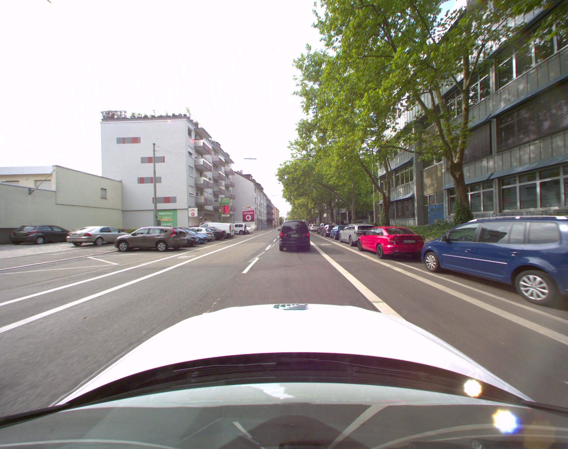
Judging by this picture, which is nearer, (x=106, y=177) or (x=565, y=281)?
(x=565, y=281)

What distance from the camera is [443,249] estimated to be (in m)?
6.20

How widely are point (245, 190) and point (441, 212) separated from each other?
44.4 m

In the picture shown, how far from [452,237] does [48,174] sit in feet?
113

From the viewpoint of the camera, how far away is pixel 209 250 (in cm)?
1337

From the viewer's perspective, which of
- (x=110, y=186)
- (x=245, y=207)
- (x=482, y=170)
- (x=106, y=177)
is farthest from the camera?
(x=245, y=207)

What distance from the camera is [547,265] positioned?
3.80m

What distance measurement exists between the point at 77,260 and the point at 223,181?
3738 centimetres

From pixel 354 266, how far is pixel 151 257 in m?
10.4

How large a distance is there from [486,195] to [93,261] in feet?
88.9

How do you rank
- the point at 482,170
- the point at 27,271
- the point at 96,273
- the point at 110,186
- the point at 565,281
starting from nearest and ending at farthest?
the point at 565,281, the point at 96,273, the point at 27,271, the point at 482,170, the point at 110,186

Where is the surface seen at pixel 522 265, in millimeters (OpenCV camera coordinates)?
(4844, 852, 4385)

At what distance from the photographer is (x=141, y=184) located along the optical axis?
29.6 m

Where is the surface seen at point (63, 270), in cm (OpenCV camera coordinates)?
(-875, 182, 828)

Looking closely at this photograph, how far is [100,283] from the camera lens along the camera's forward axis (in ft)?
19.8

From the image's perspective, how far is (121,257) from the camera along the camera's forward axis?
1147 centimetres

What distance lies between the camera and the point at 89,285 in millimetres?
5883

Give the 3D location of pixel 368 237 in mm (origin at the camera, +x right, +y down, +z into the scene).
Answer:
(4016, 731, 10607)

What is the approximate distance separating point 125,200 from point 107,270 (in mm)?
27361

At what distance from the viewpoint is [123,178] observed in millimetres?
29715

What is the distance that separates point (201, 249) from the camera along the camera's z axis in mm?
14478

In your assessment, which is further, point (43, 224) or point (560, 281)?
point (43, 224)

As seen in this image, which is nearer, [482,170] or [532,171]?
[532,171]
